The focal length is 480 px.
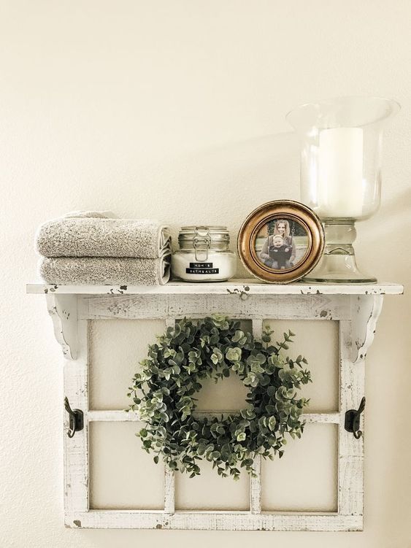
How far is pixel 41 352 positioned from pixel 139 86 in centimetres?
65

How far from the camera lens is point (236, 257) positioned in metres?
1.08

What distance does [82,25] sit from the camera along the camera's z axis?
1.10 meters

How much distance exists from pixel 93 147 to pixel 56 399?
587 millimetres

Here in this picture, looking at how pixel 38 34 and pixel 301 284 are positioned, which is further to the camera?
pixel 38 34

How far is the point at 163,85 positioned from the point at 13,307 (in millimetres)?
615

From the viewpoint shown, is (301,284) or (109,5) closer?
(301,284)

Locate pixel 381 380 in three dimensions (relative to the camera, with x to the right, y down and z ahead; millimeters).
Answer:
(399, 242, 1094)

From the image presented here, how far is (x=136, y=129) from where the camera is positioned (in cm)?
109

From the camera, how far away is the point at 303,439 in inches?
42.8

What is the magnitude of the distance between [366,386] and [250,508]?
38 cm

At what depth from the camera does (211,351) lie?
3.33 feet

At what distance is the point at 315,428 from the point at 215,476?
25 centimetres

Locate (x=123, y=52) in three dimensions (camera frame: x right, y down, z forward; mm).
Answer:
(-185, -503, 1093)

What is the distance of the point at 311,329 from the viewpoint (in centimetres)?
109

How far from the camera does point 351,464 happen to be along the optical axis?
3.52 feet

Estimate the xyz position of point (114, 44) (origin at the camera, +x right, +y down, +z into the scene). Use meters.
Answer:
(-0.21, -0.52, 1.09)

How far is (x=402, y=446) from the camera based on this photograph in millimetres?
1094

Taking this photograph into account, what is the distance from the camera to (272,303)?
107 centimetres

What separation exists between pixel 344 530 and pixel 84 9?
1.32 meters
